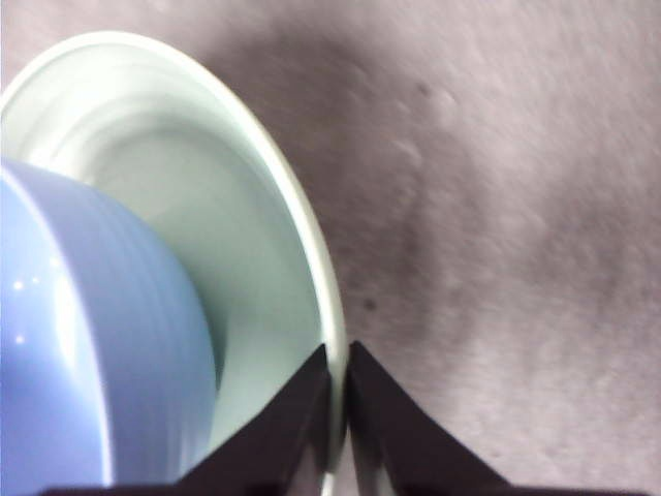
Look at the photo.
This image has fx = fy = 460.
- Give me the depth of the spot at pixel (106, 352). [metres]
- Around 0.102 metres.
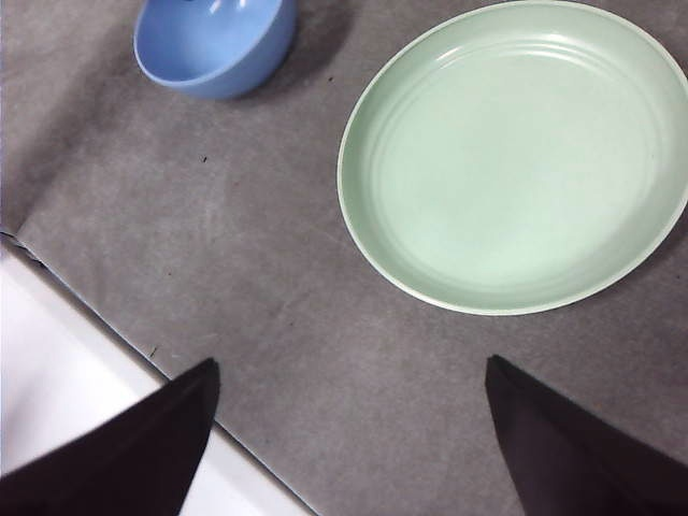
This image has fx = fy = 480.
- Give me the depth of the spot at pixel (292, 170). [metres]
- Around 0.363 metres.
